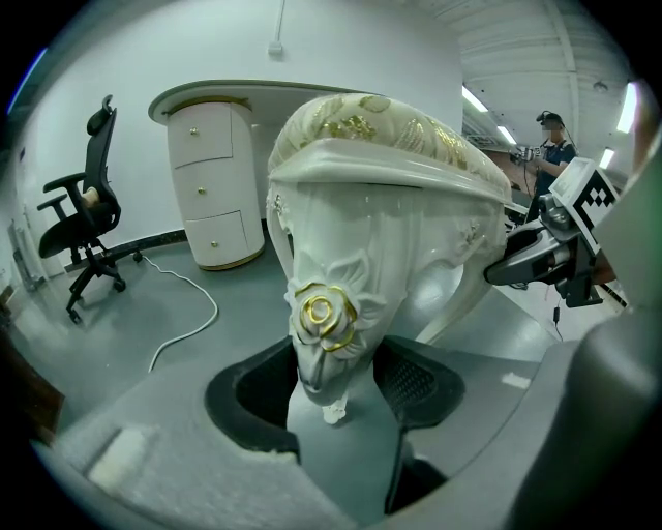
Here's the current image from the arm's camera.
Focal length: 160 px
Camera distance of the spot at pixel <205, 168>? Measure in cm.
about 43.8 centimetres
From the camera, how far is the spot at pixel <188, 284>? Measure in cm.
about 56.5 centimetres
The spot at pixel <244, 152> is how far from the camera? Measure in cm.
about 53.6 centimetres
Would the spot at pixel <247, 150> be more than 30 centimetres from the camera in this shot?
yes
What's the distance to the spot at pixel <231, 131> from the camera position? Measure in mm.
about 437 millimetres
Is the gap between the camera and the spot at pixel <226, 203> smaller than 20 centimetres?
no
